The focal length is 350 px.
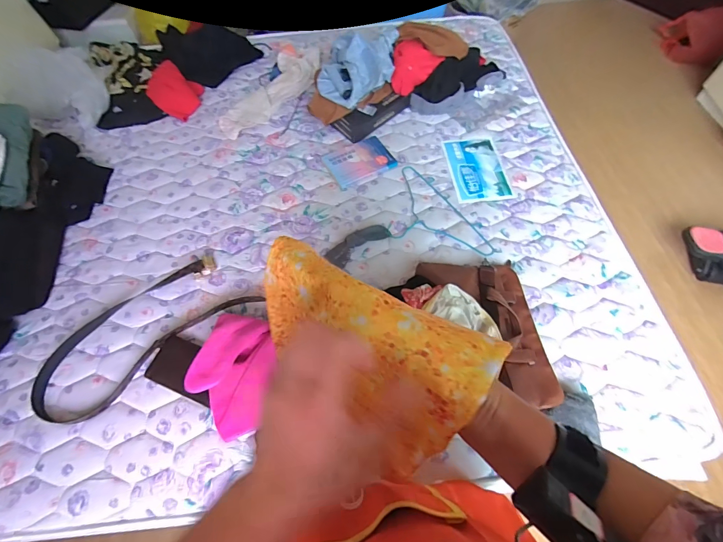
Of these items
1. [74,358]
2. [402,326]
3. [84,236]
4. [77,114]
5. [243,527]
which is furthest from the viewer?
[77,114]

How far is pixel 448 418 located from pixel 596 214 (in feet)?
3.31

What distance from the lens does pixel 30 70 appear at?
117.8 centimetres

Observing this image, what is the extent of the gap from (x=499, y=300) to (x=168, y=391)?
0.79 m

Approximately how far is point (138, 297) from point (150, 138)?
632 mm

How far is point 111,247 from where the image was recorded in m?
0.99

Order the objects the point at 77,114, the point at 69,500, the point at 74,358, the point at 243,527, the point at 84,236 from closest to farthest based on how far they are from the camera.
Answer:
the point at 243,527, the point at 69,500, the point at 74,358, the point at 84,236, the point at 77,114

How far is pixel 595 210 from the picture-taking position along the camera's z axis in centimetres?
101.2

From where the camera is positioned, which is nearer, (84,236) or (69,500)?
(69,500)

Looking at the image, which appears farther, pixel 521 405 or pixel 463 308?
pixel 463 308

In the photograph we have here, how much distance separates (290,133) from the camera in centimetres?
119.8

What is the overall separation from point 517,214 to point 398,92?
0.55 m

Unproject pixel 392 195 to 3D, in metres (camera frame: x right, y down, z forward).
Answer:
(0.094, -0.230, 1.062)

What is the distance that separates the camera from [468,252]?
3.116 ft

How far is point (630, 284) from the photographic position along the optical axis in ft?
2.93

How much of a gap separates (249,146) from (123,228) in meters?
0.46

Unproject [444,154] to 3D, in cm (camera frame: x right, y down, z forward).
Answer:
(27.0, -37.8, 113.0)

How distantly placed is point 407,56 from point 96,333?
119.8cm

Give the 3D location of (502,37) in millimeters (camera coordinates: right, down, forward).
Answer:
(575, -952, 1419)

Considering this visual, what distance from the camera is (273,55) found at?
1.42 metres

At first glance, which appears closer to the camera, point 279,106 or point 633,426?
point 633,426

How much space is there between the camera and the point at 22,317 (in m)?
0.88

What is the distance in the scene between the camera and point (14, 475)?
72.4 centimetres
